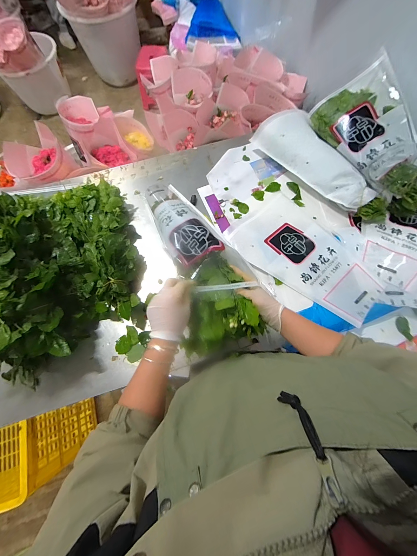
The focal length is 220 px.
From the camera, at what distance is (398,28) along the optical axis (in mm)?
666

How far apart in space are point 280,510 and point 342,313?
561 mm

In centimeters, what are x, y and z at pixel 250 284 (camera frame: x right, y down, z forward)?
(9.4, 1.4, 49.1)

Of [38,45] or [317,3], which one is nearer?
[317,3]

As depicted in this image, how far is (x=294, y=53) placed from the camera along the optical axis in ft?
3.51

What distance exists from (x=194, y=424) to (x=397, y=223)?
2.627 ft

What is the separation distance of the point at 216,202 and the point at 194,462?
73.9cm

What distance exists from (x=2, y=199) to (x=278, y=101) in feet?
3.75

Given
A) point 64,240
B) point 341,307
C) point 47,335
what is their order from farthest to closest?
point 64,240 → point 341,307 → point 47,335

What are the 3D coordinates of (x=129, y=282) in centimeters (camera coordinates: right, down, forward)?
(-23.7, 1.4, 65.3)

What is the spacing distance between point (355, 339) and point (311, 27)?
1.32 m

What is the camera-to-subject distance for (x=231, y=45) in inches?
57.31

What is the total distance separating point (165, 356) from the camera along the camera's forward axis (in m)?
0.37

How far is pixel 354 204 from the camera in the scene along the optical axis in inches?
27.03

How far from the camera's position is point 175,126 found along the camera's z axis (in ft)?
3.50

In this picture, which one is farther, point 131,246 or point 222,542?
point 131,246

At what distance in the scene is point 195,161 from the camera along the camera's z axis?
0.82 meters

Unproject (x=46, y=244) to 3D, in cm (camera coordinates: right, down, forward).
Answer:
(-47.5, -9.8, 63.8)

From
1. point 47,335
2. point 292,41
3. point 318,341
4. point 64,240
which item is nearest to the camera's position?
point 318,341

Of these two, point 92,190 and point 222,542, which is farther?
point 92,190

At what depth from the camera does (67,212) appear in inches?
26.72

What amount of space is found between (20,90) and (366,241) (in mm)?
2570

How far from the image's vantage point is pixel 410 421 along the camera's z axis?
0.577 feet
